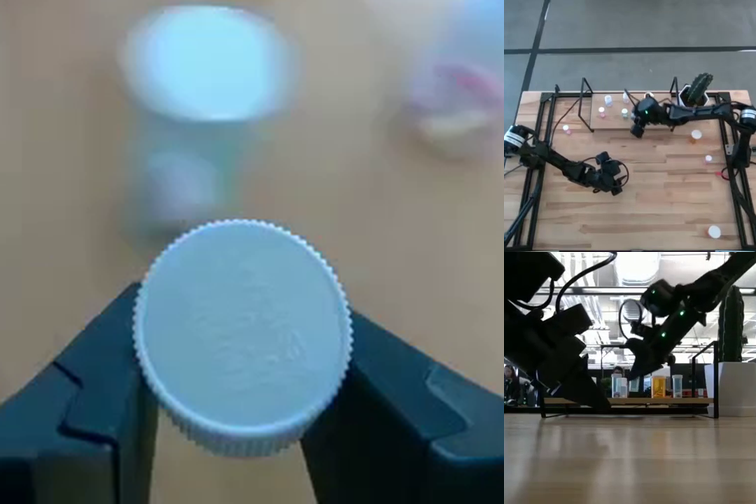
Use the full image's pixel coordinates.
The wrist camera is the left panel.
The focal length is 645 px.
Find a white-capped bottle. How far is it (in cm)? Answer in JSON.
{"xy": [244, 334], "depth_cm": 7.6}
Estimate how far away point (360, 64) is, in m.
0.199
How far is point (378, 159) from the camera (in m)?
0.185
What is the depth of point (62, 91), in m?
0.181
